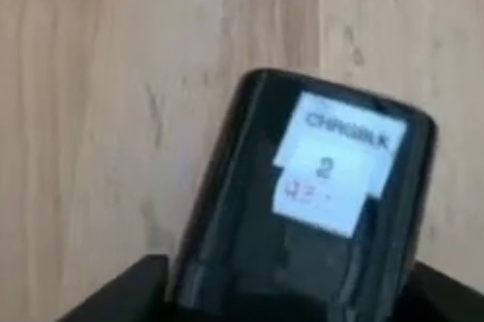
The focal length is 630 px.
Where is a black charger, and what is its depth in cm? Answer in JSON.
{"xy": [297, 253], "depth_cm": 8.4}
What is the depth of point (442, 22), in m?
0.12
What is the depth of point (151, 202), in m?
0.10
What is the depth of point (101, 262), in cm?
9.9
